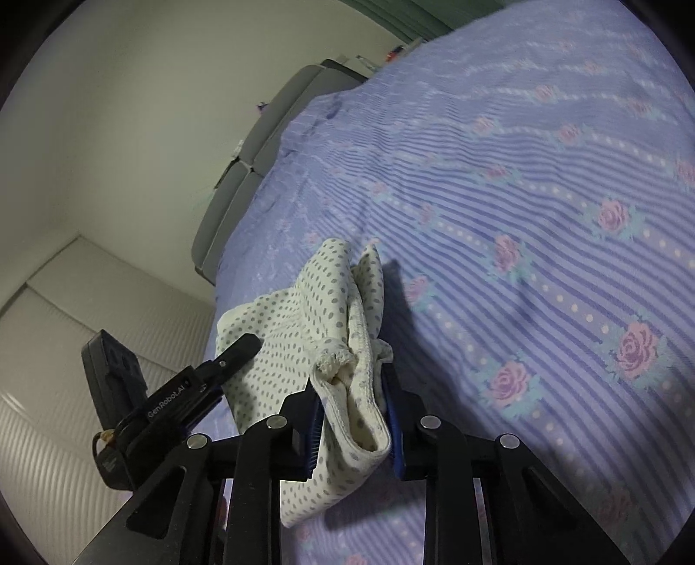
### Not the pixel distance, the real one: how far is pixel 199,162 from pixel 478,248? Reply in plain English.
The actual distance between pixel 199,162 and pixel 478,248 is close to 83.7 inches.

### Say which is more distant from the camera: pixel 174,317 or pixel 478,248. Reply in plain English.
Between pixel 174,317 and pixel 478,248, the object deeper in the scene is pixel 174,317.

### Pixel 577,307 is how far from the camera? Reply in plain English.
From the viewpoint of this photo, pixel 577,307 is 3.3 inches away.

### Estimate the true distance between pixel 418,171 and pixel 395,410. Reply in plain English.
Measured point to point, pixel 418,171 and pixel 395,410 are 8.1 inches apart.

### Please tell me whether pixel 418,171 or pixel 395,410 is farther from the camera. Reply in plain English.
Of pixel 418,171 and pixel 395,410, the one sitting further away is pixel 418,171.

### dist pixel 575,235 to pixel 174,317? Reply in plain English.
A straight line from pixel 575,235 to pixel 174,317 would be 91.9 inches long.

### Tell me which of pixel 199,162 and pixel 575,235 is more distant from the lens. Reply in plain English.
Between pixel 199,162 and pixel 575,235, the object deeper in the scene is pixel 199,162.

